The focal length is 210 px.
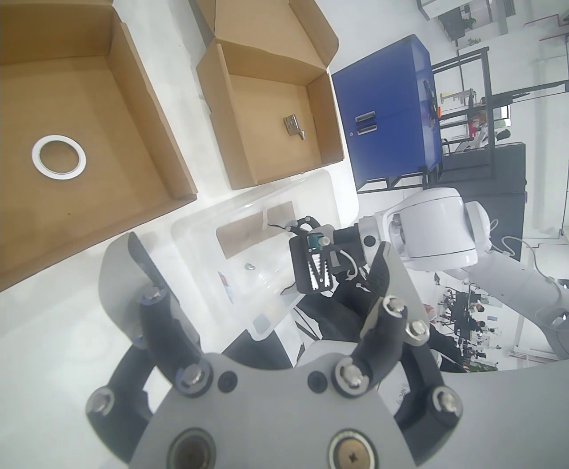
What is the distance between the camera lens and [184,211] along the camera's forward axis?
337mm

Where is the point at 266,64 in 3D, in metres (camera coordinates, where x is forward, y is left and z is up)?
(0.392, 0.018, 0.322)

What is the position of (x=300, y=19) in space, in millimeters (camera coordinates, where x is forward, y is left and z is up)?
(478, -59, 513)

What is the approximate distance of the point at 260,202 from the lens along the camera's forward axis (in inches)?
17.53

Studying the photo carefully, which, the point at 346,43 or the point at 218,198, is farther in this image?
the point at 346,43

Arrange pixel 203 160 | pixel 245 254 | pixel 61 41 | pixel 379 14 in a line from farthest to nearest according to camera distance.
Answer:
pixel 379 14, pixel 245 254, pixel 203 160, pixel 61 41

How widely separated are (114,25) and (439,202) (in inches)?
17.20

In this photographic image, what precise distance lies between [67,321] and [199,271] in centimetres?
17.4

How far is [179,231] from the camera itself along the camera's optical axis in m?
0.33

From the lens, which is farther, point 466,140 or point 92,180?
point 466,140

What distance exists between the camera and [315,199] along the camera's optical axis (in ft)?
1.62

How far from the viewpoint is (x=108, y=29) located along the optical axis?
221 millimetres

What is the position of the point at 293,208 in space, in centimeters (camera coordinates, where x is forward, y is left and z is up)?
(51.5, -4.2, 6.2)

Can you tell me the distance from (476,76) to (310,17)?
230.34 inches

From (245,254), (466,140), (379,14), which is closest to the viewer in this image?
(245,254)

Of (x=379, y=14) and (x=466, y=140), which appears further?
(x=466, y=140)

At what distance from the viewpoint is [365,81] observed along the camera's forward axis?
1096 millimetres

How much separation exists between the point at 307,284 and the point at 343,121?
133.2cm

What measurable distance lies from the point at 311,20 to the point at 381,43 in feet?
11.36

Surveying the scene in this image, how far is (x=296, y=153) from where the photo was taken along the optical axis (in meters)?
0.52

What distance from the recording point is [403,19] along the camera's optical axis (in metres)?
3.60

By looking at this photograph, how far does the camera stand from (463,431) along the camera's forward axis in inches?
10.37

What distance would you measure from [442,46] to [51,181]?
752.8 centimetres
